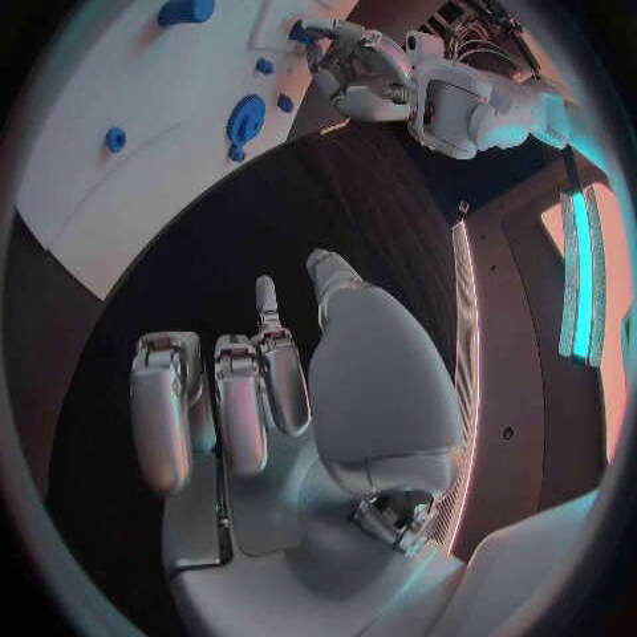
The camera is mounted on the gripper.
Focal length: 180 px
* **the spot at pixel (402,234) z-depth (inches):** 46.4
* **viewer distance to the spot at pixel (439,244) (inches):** 64.0
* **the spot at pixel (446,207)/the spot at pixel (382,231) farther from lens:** spot at pixel (446,207)
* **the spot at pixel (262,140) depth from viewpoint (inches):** 9.4
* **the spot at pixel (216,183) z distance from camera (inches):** 8.8
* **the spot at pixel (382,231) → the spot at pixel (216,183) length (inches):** 41.2
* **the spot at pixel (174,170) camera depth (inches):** 5.3
